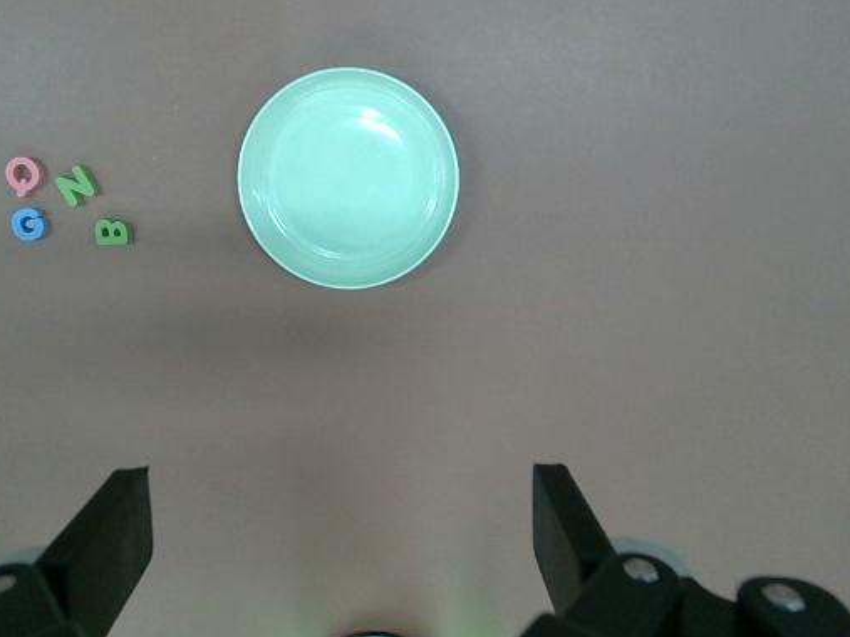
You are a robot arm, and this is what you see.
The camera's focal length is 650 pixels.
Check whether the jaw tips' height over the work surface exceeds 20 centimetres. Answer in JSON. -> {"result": true}
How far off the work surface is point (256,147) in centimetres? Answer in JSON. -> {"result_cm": 2}
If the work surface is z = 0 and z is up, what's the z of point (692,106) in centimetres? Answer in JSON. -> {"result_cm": 0}
